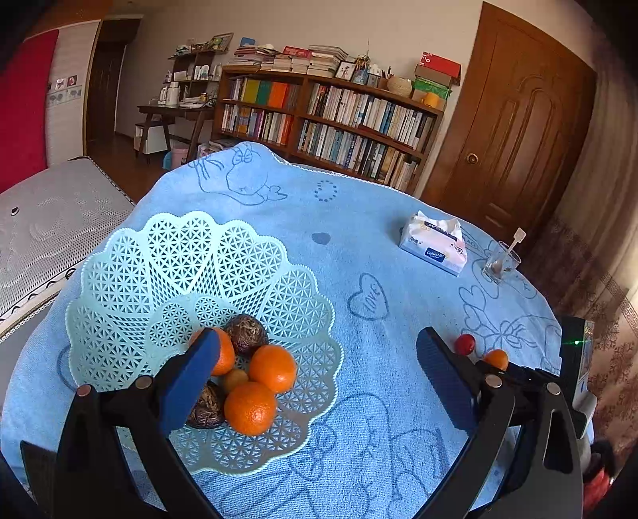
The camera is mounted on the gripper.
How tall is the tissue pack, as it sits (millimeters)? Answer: 55 mm
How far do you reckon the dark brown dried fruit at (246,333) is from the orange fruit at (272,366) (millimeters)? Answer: 39 mm
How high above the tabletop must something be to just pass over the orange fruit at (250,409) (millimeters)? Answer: 46 mm
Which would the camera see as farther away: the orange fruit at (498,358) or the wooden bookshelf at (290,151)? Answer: the wooden bookshelf
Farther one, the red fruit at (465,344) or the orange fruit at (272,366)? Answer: the red fruit
